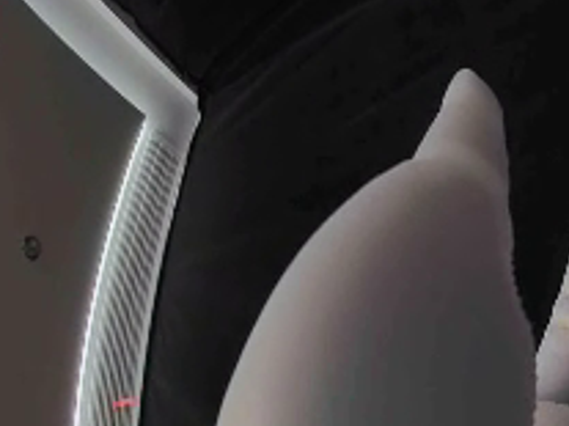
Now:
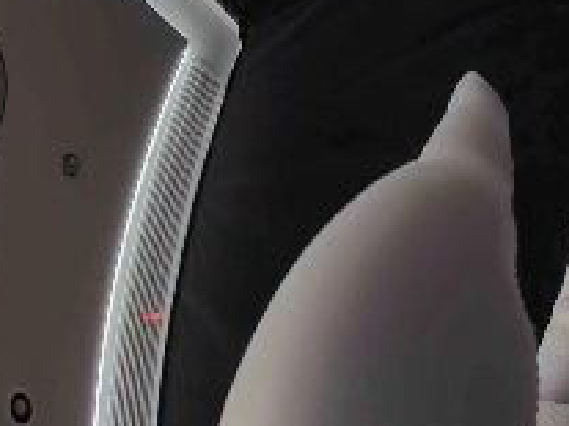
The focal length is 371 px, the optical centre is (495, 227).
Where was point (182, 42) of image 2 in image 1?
[140, 116]
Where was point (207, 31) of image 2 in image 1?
[164, 104]
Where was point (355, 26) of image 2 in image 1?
[311, 87]
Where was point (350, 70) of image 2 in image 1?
[308, 132]
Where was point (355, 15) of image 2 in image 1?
[311, 76]
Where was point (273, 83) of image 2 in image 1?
[233, 153]
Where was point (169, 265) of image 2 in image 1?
[136, 347]
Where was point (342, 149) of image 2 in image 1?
[303, 214]
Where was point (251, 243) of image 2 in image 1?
[218, 319]
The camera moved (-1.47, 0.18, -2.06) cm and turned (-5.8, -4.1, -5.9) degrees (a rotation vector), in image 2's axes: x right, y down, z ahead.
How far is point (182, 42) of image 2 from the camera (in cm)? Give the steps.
In image 1: (140, 116)
Lens distortion: too large to triangulate
Depth ≈ 112.7 cm
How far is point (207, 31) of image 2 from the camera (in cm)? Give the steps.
In image 1: (164, 104)
Lens distortion: too large to triangulate
Depth ≈ 123.8 cm
